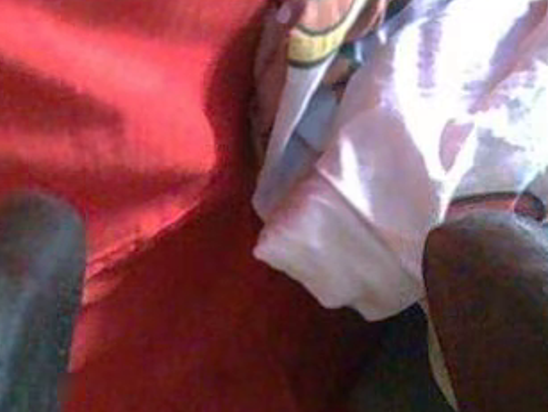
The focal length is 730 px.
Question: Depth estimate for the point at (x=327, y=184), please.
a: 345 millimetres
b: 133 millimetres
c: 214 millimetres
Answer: a: 345 millimetres

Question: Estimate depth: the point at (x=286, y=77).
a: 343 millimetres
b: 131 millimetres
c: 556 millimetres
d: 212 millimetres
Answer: a: 343 millimetres

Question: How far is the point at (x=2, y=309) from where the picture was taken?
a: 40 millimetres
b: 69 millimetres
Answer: b: 69 millimetres

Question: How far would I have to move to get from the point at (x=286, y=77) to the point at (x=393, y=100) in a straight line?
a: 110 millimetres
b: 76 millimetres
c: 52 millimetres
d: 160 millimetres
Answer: c: 52 millimetres

